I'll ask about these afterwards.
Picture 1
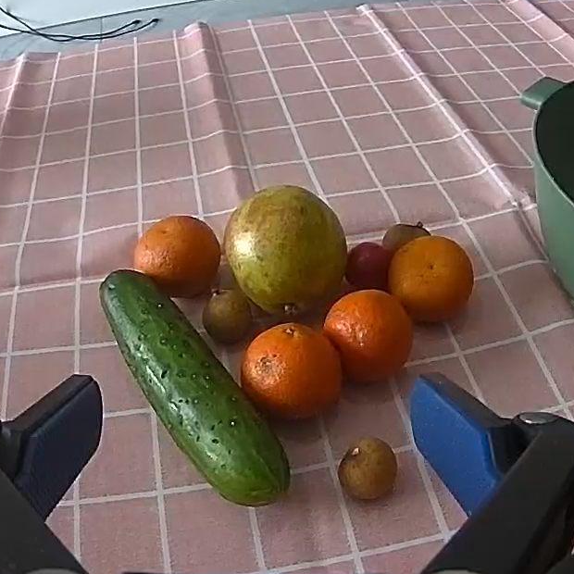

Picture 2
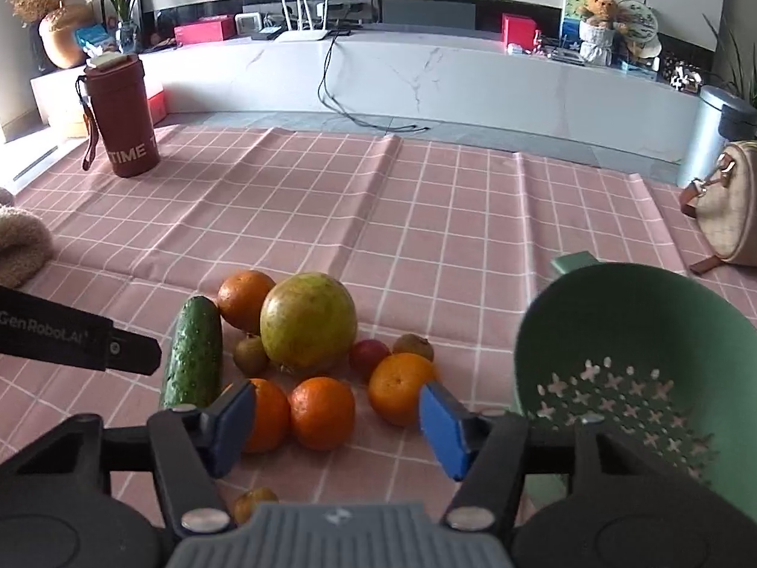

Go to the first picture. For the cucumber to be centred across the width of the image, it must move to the right.
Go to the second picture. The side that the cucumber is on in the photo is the left.
